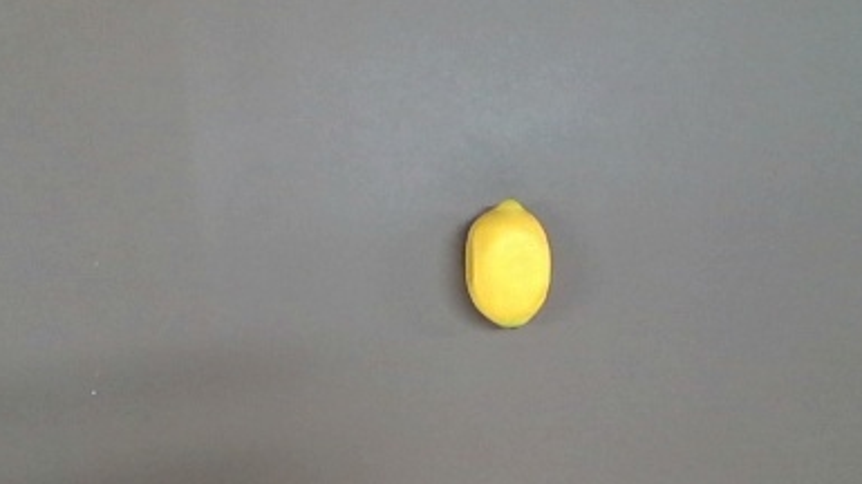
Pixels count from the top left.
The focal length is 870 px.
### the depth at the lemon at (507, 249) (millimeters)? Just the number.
604

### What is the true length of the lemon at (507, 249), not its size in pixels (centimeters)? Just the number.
8.9

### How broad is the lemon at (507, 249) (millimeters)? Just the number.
58

